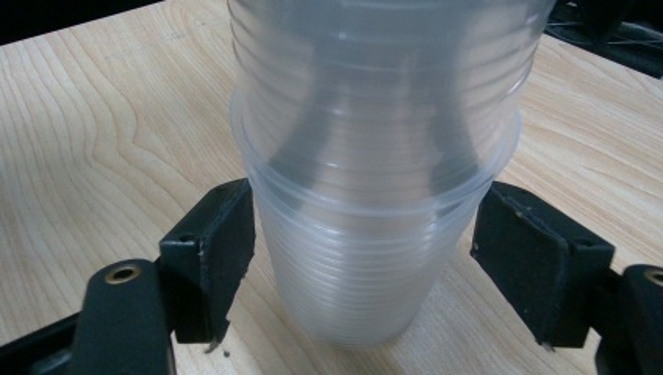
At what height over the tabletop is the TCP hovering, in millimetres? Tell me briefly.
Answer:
I'd estimate 67 millimetres.
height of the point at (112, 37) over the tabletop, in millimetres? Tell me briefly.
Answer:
Its height is 0 millimetres.
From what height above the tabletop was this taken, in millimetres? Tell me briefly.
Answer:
It's 158 millimetres up.
